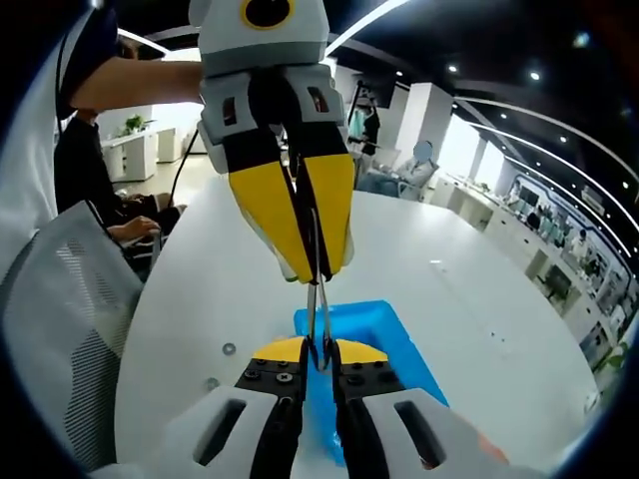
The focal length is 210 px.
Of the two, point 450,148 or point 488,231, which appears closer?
point 488,231

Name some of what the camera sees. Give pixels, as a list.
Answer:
- tweezers (318, 298)

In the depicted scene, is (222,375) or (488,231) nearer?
(222,375)

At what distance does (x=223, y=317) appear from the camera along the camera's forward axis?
0.772 ft

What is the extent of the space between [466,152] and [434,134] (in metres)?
1.361

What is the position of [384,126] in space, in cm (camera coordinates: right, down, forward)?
(126.2, -236.4, 362.1)

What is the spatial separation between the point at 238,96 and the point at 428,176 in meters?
2.422

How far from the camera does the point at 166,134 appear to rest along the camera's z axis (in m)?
2.533

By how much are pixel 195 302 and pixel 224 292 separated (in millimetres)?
45

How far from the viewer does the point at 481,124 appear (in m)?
3.479

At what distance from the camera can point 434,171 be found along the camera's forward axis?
2.046 metres

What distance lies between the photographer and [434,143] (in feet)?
11.336

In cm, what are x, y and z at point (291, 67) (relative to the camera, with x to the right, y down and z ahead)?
(-1.9, -11.0, 9.6)

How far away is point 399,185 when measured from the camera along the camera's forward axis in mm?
2130

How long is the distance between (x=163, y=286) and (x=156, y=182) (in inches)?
116.67

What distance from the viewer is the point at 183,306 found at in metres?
0.227

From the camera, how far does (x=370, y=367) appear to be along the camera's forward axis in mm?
75

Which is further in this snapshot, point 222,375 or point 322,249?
point 222,375
